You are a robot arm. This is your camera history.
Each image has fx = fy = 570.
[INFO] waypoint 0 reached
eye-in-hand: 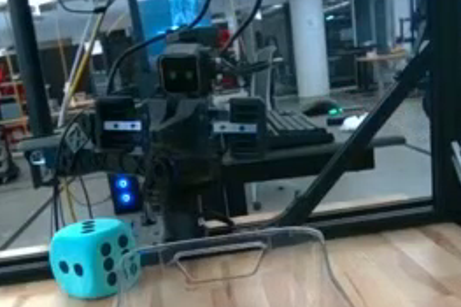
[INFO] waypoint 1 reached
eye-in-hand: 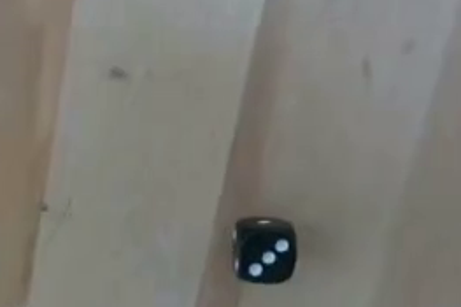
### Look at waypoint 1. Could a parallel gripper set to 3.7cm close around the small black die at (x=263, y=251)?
yes

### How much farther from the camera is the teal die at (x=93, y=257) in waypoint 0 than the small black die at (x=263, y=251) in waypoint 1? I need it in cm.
53.2cm

